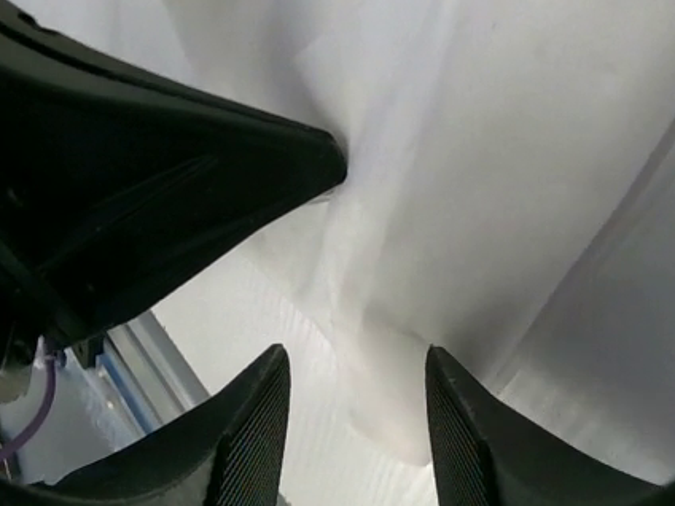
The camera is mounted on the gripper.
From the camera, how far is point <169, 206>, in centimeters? 15.8 centimeters.
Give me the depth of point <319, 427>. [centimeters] 21.7 centimeters.
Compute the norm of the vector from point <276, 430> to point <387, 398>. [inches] 2.5 inches.
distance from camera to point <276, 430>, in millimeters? 124 millimeters.
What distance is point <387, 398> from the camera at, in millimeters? 181 millimeters.
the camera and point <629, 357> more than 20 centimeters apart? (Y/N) N.
